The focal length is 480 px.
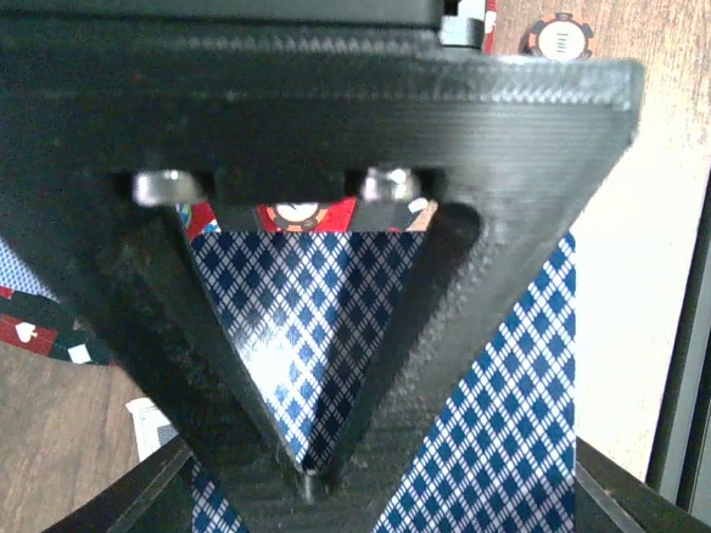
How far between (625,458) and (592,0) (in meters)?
0.286

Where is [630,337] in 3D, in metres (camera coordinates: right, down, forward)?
(0.163, 0.042, 0.276)

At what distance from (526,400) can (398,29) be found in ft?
0.172

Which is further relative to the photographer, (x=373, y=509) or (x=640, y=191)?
(x=640, y=191)

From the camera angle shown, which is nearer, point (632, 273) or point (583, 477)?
point (583, 477)

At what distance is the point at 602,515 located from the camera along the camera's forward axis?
0.196 ft

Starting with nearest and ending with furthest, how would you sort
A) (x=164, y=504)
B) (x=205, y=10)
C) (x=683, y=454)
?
(x=205, y=10)
(x=164, y=504)
(x=683, y=454)

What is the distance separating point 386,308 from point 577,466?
0.035 m

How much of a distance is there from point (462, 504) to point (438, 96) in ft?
0.157

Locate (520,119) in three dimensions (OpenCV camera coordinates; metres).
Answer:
(0.015, -0.013, 0.043)

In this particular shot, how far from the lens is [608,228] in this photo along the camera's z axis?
285mm

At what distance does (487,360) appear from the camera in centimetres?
6.9

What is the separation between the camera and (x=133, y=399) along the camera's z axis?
30.7 cm

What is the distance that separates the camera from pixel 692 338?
0.889 feet

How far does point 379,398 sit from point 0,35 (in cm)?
5.2

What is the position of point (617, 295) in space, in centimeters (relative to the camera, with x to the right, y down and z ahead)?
(15.8, 1.7, 28.0)

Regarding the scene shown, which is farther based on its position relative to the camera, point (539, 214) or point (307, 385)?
point (307, 385)

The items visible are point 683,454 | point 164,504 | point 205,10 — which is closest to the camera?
point 205,10

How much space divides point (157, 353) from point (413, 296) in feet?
0.102

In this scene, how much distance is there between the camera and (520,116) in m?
0.042

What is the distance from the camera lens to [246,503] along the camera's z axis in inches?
2.72

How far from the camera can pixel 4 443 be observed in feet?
1.031

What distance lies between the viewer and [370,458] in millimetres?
65
